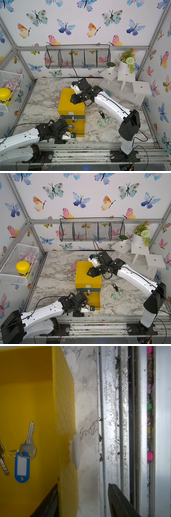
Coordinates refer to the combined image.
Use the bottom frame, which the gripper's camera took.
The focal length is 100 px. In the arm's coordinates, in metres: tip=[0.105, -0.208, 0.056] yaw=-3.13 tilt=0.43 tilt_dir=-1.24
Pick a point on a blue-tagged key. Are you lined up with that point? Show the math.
Blue-tagged key: at (27, 448)
Going straight down, the gripper lands at: (89, 466)
Offset right in the picture ≈ -0.096 m
Offset up in the picture ≈ 0.025 m
Picture right, in the arm's axes = (cos(yaw), sin(yaw)) = (cos(-3.13), sin(-3.13)) = (-1.000, -0.012)
Picture up, in the arm's axes = (-sin(yaw), cos(yaw)) = (0.012, -1.000)
Move = offset right × picture right + offset up × picture up = -0.096 × (-1.000, -0.012) + 0.025 × (0.012, -1.000) = (0.096, -0.024) m
Goal = tip + move = (0.105, -0.208) + (0.096, -0.024) = (0.201, -0.232) m
Distance to move = √(0.096² + (-0.024)²) = 0.099 m
Lined up (within 0.02 m)? 0.099 ≥ 0.02, so no
